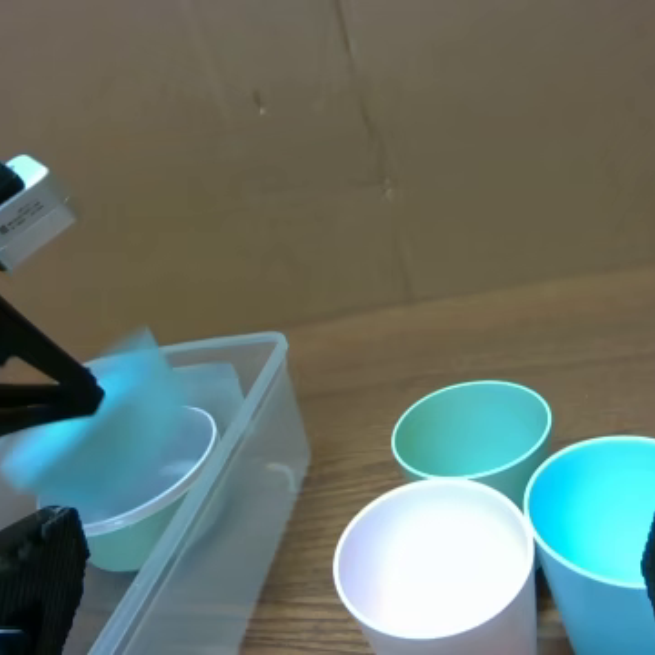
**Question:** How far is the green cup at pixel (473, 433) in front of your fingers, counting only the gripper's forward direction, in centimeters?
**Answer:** 20.1 centimeters

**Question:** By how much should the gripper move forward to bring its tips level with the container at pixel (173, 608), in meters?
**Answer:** 0.104 meters

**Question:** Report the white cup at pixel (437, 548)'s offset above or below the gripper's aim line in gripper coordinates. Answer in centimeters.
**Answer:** 10.8 centimeters down

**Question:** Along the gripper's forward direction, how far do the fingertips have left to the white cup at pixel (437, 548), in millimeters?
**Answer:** 106 millimeters

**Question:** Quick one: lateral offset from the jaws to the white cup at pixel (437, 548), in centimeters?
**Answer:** 3.2 centimeters right

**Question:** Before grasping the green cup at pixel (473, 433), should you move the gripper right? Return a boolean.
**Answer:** True

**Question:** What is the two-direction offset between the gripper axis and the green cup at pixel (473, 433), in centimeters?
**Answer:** 6.3 centimeters right / 11.9 centimeters down

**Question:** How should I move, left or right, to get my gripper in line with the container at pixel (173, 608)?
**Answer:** Left

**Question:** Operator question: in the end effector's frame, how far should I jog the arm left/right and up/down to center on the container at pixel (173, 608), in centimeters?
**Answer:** 7.8 centimeters left / 14.2 centimeters down

